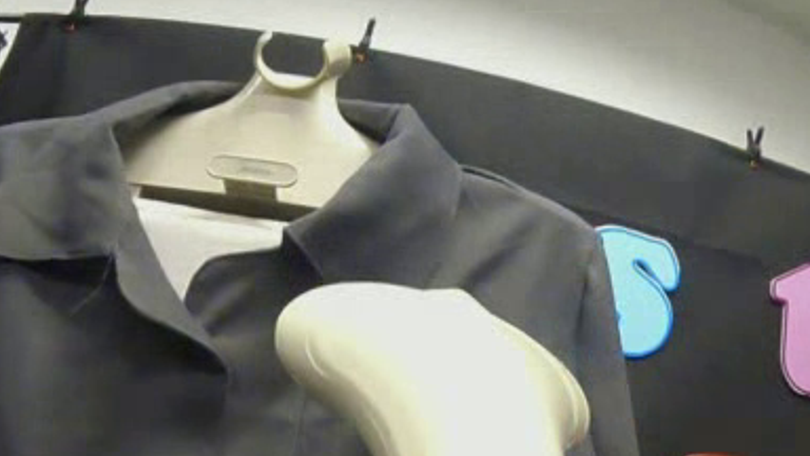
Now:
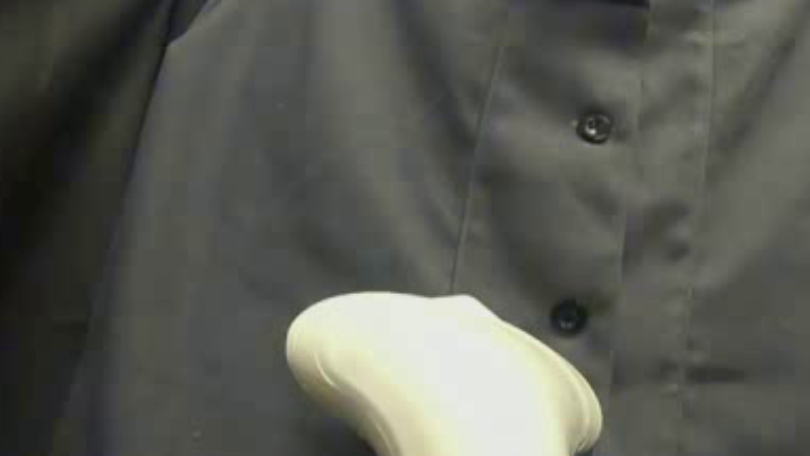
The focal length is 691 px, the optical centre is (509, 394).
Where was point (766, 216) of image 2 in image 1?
out of view
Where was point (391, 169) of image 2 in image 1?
out of view
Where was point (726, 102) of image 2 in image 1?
out of view
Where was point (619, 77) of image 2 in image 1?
out of view
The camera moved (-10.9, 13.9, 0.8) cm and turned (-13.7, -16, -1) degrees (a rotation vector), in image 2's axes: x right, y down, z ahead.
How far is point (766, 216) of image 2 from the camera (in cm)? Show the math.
Same point in image 1: out of view, so can't triangulate
Estimated depth ≈ 29.1 cm
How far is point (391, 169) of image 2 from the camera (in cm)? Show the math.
Same point in image 1: out of view, so can't triangulate
Estimated depth ≈ 28.0 cm
